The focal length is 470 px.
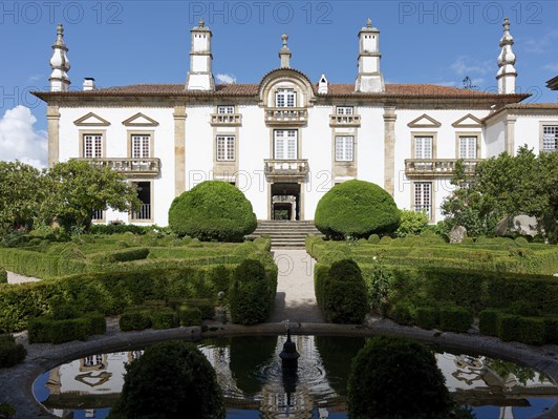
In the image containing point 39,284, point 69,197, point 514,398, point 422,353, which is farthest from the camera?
point 69,197

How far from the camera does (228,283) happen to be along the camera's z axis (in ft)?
35.7

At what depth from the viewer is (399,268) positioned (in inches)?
415

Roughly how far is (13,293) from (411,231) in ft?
64.5

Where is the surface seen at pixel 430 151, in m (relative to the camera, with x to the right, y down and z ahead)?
(8.81, -3.36, 27.30)

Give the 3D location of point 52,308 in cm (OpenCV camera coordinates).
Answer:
(-432, 189, 919)

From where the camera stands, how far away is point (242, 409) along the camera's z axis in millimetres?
5286

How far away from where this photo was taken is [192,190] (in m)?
22.1

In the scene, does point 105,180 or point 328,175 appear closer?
point 105,180

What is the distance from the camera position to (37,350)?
24.8 ft

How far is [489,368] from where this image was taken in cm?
665

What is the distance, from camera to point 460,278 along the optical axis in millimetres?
10063

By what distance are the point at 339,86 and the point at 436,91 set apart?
597cm

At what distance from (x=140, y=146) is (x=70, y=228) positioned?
20.9 ft

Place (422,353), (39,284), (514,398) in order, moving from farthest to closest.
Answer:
(39,284), (514,398), (422,353)

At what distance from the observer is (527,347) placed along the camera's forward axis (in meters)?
7.53

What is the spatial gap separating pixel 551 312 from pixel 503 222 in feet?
55.0

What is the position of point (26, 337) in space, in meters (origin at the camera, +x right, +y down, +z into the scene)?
(-4.40, 2.23, 8.39)

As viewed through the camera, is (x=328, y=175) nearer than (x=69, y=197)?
No

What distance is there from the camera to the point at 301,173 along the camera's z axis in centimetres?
2693

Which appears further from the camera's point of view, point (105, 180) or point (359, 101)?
point (359, 101)

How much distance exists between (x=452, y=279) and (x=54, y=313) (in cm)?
788

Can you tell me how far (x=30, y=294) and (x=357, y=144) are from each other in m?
21.1
